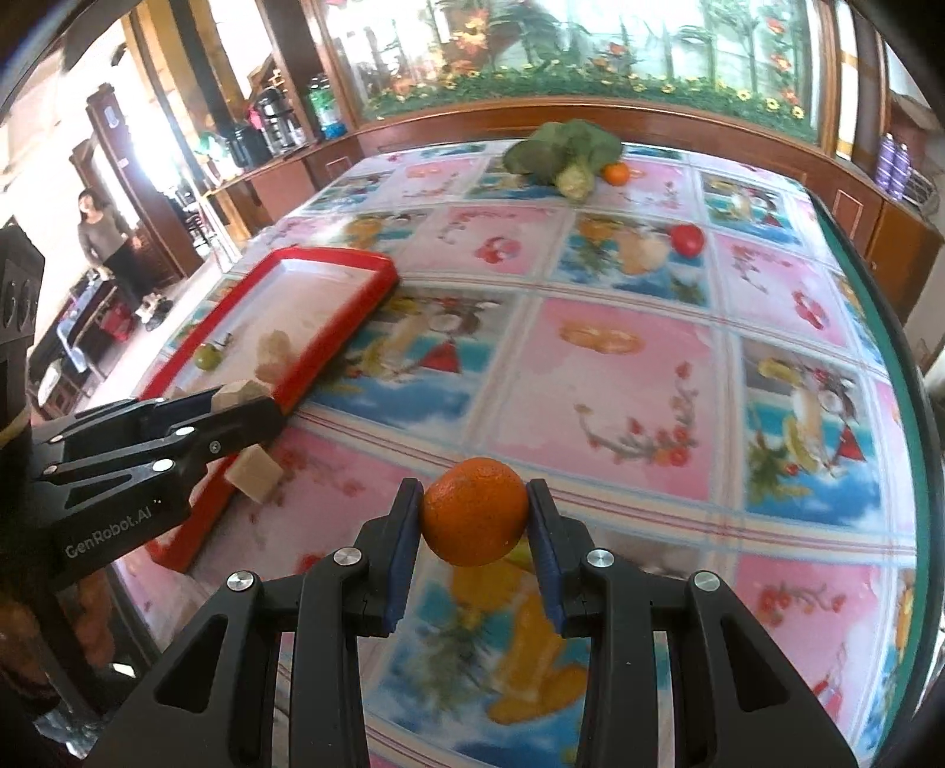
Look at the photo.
Seen from the reverse side of a transparent slide of this photo, which side of the red tomato at (687, 238) is the small orange at (473, 513) on: right or left?
A) right
B) left
A
Would an on-camera flash light the red tomato at (687, 238) less strongly than the small orange at (473, 513)?
A) yes
B) no
A
When painting this scene from back to front, would the red tomato at (687, 238) be painted before the small orange at (473, 513)?
A) yes
B) no
A
If the red tomato at (687, 238) is going to bump into the small orange at (473, 513) by moving sideways, it has to move which way in the picture, left or right?
A) right
B) left
B
